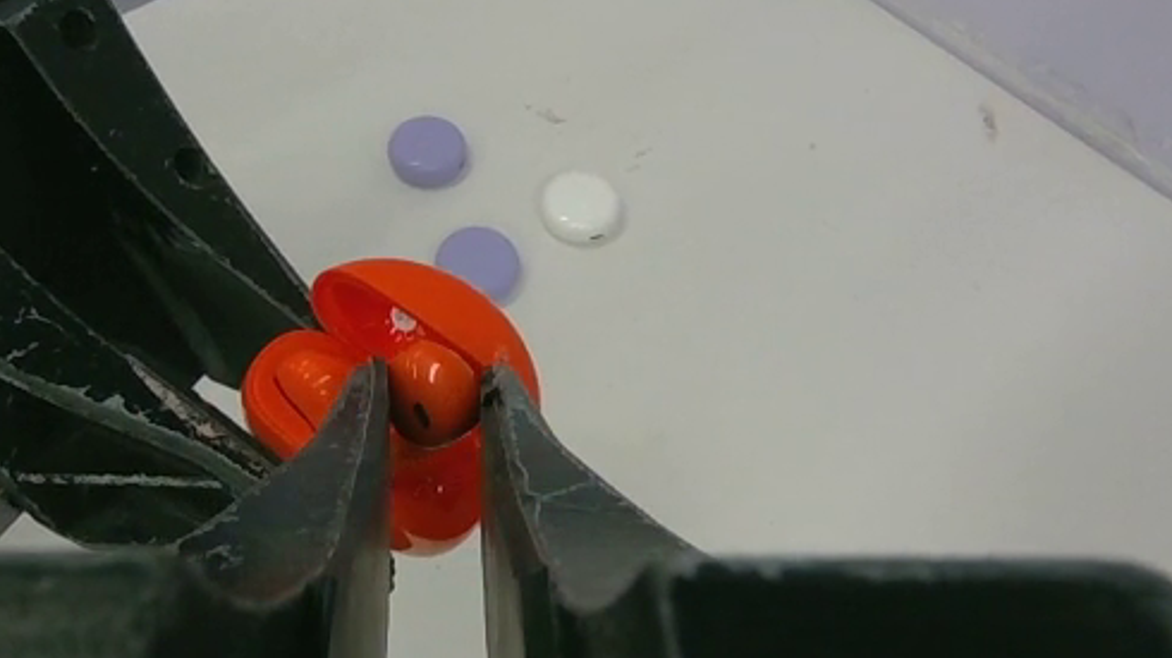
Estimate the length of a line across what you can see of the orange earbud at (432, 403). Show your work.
Physical size ≈ 1.7 cm
Edge pixels: (432, 343), (432, 446)
Apparent size = 446 - 343 = 103 px
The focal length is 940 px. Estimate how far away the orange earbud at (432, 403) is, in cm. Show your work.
Depth = focal length × physical size / apparent size = 940 × 1.7 / 103 = 15.5 cm
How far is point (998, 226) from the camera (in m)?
0.573
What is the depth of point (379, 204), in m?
0.580
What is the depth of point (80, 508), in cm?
19.0
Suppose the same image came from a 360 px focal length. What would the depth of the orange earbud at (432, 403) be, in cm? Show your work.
Depth = focal length × physical size / apparent size = 360 × 1.7 / 103 = 5.9 cm
